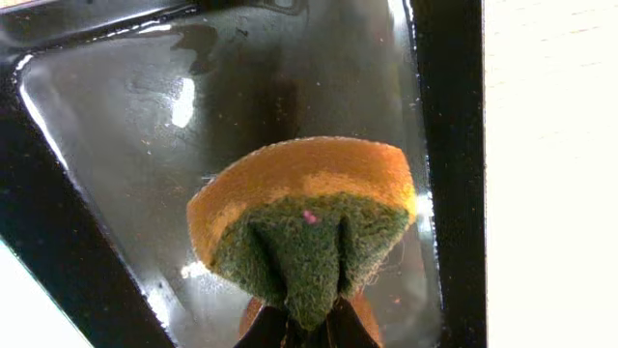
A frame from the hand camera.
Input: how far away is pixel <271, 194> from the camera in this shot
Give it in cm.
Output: 6.7 cm
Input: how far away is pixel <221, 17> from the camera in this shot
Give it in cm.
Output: 13.1 cm
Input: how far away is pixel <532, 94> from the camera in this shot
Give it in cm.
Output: 17.6 cm
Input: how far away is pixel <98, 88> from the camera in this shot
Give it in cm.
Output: 13.3 cm
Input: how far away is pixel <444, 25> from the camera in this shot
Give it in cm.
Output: 12.7 cm
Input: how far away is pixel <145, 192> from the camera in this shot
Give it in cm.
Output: 15.3 cm
